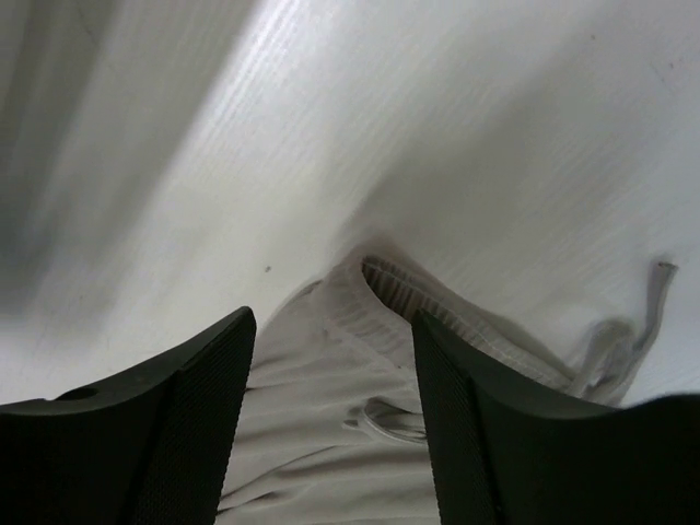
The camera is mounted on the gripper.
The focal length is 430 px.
**Forward gap along the gripper's axis between gripper tips and the fabric at pixel 329,445 (centimetres)? Tell me briefly.**
0.8 centimeters more.

**State the lateral offset of the fabric at pixel 329,445 with respect to the gripper tips. Use centimetres. Tell me briefly.**
Around 0.8 centimeters to the left.

